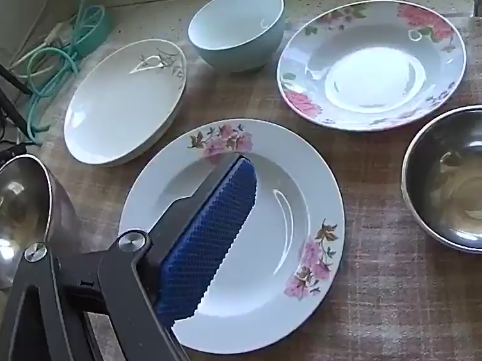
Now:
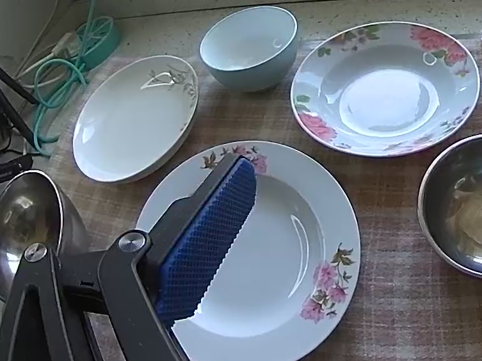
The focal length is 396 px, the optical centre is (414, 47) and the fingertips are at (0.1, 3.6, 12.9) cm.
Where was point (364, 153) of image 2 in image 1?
[349, 128]
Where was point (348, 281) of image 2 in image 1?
[332, 258]
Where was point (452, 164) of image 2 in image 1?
[436, 138]
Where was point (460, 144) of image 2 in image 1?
[444, 117]
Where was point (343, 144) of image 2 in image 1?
[328, 119]
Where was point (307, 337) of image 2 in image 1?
[291, 316]
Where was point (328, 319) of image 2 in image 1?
[311, 297]
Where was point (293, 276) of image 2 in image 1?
[277, 253]
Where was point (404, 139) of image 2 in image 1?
[389, 114]
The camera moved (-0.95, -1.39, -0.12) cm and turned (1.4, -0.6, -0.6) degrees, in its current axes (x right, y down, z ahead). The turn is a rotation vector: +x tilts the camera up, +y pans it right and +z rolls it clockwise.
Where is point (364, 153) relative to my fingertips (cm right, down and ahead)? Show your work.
Same point in image 1: (349, 128)
Lens distortion: too large to triangulate
Depth by eye ≈ 30.2 cm
Right of the camera ≈ -4.0 cm
Down from the camera ≈ 8.4 cm
From the fingertips = (right, down, depth) - fingertips = (-4.0, 8.4, 30.2) - (0.1, 3.6, 12.9) = (-4.1, 4.8, 17.3) cm
Would the fingertips close on that exact spot? no
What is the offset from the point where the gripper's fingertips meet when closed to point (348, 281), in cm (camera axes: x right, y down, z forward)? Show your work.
Same point in image 1: (332, 258)
Lens distortion: too large to triangulate
Depth by eye ≈ 23.6 cm
Right of the camera ≈ -4.6 cm
Down from the camera ≈ 16.2 cm
From the fingertips = (right, down, depth) - fingertips = (-4.6, 16.2, 23.6) - (0.1, 3.6, 12.9) = (-4.7, 12.6, 10.7) cm
Would the fingertips close on that exact spot? no
